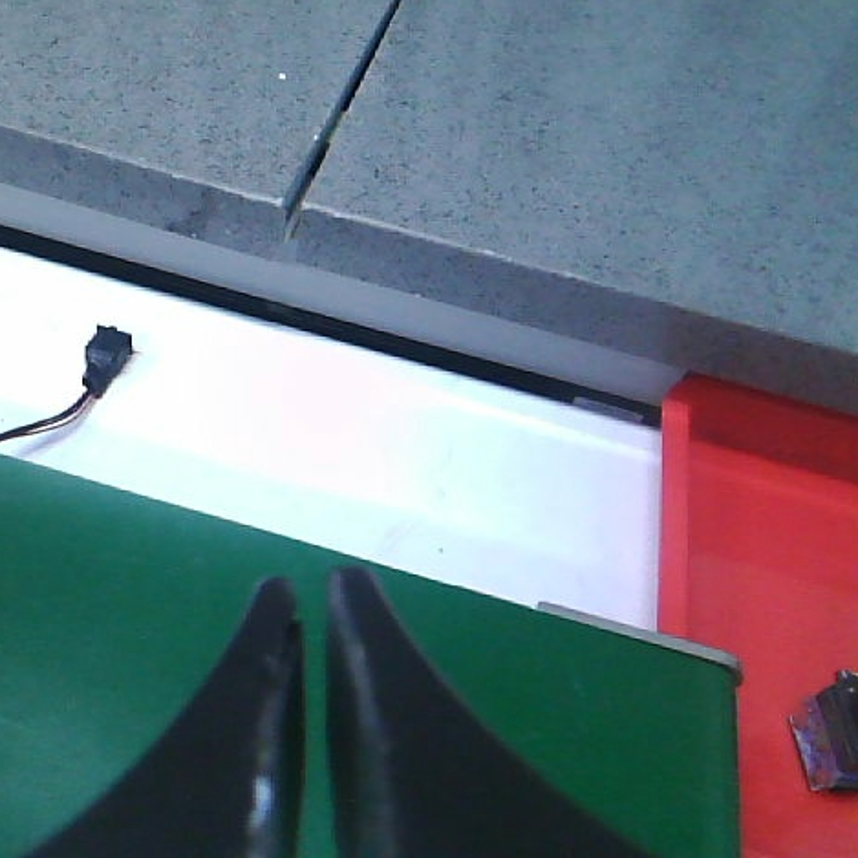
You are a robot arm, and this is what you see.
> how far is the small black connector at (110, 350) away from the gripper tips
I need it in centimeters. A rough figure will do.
39 cm
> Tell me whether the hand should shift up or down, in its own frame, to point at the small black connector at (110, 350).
down
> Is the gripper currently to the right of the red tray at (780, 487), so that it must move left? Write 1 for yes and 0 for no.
0
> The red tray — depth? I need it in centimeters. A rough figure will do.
49 cm
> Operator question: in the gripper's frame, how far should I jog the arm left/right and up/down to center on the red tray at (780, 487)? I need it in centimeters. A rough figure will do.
right: 25 cm, down: 14 cm
